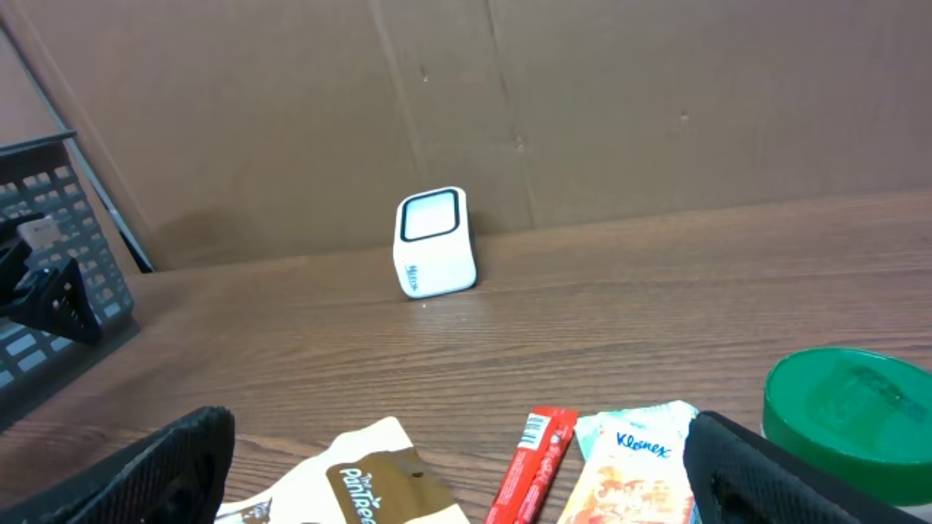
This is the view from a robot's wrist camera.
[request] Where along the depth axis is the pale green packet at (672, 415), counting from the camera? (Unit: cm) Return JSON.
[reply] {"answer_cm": 26.2}
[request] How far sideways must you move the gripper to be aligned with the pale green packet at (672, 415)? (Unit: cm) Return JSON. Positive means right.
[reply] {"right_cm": 11.6}
